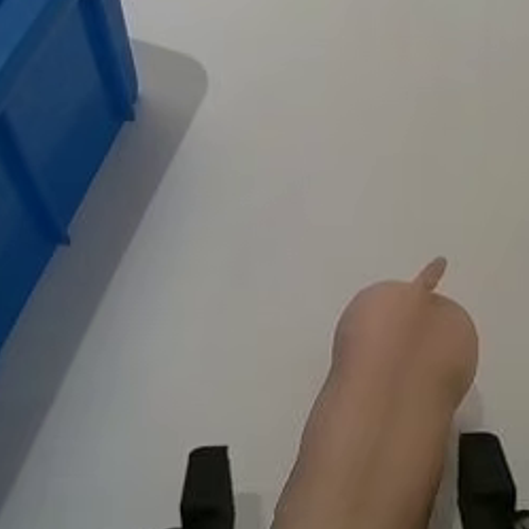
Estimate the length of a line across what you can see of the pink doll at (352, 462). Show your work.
Actual span ~ 3.0 cm
Edges: (301, 441), (435, 498)
Span in the image = sqrt((435 - 301)**2 + (498 - 441)**2) = 146 px
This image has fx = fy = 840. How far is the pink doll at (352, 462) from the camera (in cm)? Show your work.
Depth = focal length * actual span / span in the image = 840 * 3.0 / 146 = 17.3 cm
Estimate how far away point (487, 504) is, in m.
0.156
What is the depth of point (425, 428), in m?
0.167
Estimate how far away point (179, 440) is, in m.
0.199
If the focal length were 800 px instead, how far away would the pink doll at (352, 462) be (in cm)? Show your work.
Depth = focal length * actual span / span in the image = 800 * 3.0 / 146 = 16.4 cm
